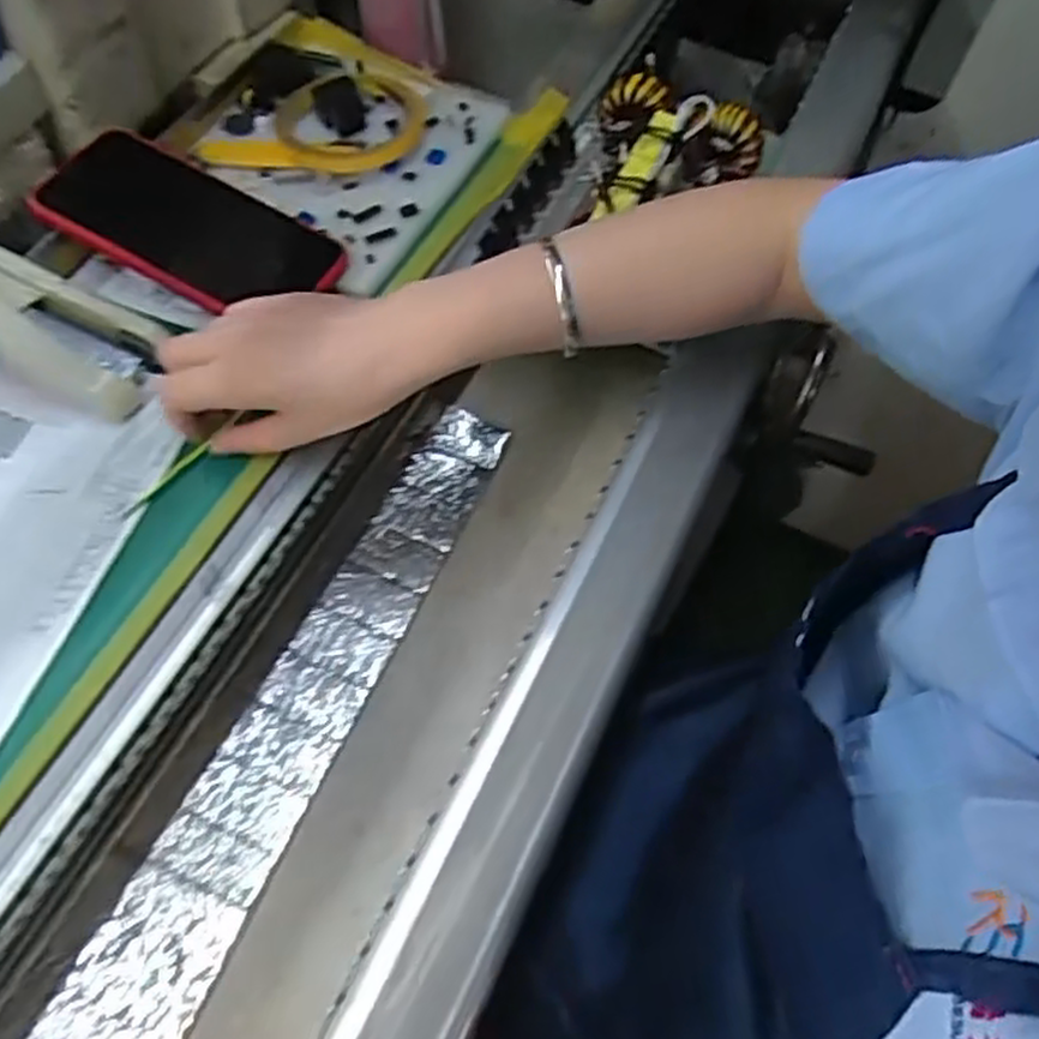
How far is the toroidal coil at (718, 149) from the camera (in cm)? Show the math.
Endpoints: (720, 101), (720, 183)
Physical size ≈ 5.3 cm
Size in pixels = 183 − 101 = 82 px
Focal length ≈ 890 px
Depth = focal length × physical size ÷ size in pixels = 890 × 5.3 ÷ 82 = 57.5 cm
